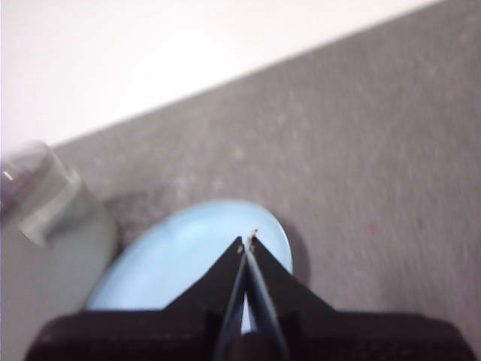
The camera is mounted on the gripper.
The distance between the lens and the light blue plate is 368mm.
